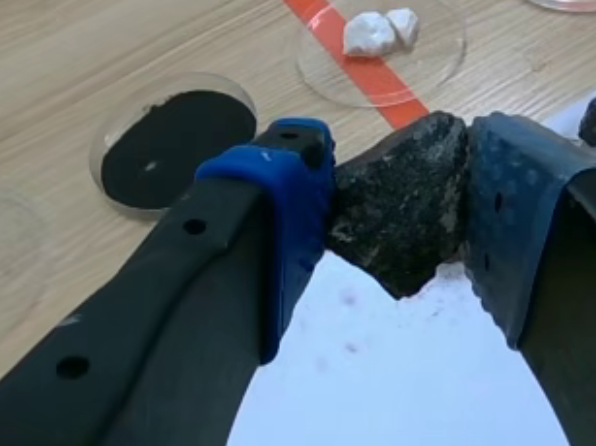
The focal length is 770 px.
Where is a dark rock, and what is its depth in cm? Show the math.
Position in the image: (395, 202)
Edges: (334, 194), (465, 210)
Size in pixels = √((465 − 334)² + (210 − 194)²) = 132 px
Physical size ≈ 2.3 cm
Depth = focal length × physical size ÷ size in pixels = 770 × 2.3 ÷ 132 = 13.4 cm
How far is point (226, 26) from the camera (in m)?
0.45
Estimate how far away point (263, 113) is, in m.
0.40
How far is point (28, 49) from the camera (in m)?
0.47
